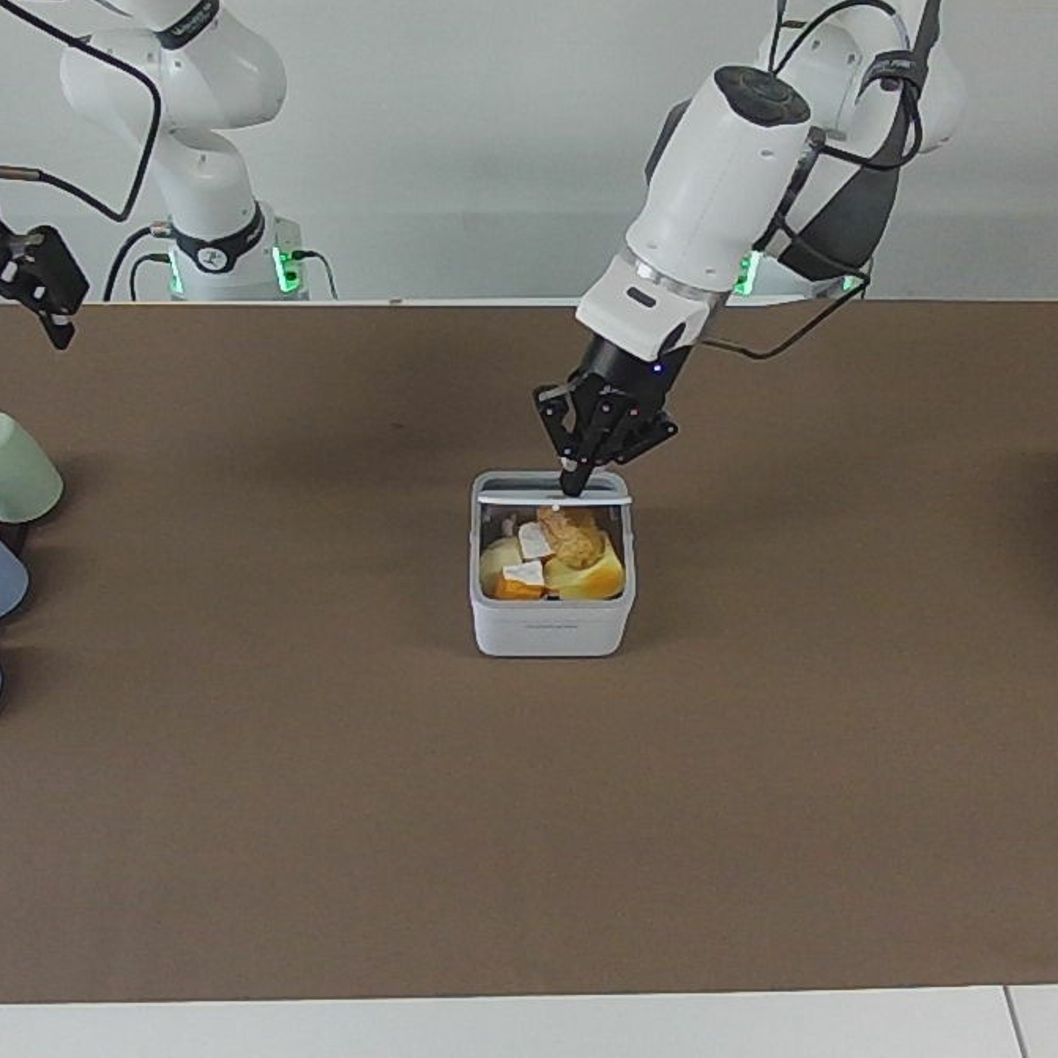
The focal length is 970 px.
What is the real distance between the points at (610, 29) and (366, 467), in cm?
95.6
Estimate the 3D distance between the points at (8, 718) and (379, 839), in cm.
37.2
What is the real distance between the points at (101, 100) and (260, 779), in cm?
77.1
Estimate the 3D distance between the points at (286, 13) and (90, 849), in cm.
129.5
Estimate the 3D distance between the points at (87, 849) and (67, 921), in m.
0.059
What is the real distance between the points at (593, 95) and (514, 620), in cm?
116.2
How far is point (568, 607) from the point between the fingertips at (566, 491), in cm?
10.8
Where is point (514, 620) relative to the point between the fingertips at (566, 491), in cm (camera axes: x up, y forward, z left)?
-11.7, 3.7, 4.5
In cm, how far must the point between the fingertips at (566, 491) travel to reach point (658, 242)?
24.7
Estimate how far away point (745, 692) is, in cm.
94.0
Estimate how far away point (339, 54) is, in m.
1.619
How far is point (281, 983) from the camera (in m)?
0.782
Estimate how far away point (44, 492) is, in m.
1.007
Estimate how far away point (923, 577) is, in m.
1.017
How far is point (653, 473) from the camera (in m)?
1.093
